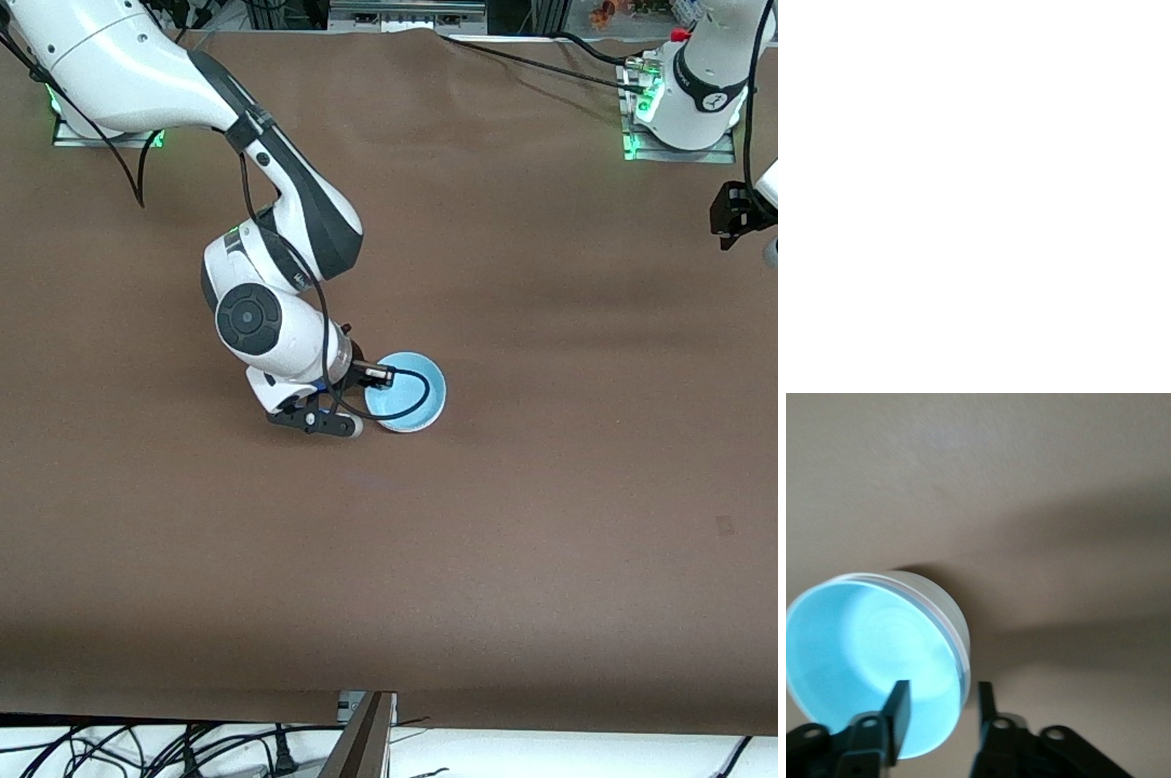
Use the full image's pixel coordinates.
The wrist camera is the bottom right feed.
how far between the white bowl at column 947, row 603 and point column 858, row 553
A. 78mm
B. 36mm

A.

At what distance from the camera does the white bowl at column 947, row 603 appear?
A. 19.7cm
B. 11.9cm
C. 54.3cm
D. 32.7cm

A.

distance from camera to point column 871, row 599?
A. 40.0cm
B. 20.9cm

B.

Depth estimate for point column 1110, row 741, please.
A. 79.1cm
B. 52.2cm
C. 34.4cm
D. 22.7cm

D.

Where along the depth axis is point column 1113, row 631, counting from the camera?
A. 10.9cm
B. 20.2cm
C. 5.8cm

B.

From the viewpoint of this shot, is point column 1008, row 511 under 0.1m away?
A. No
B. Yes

A.

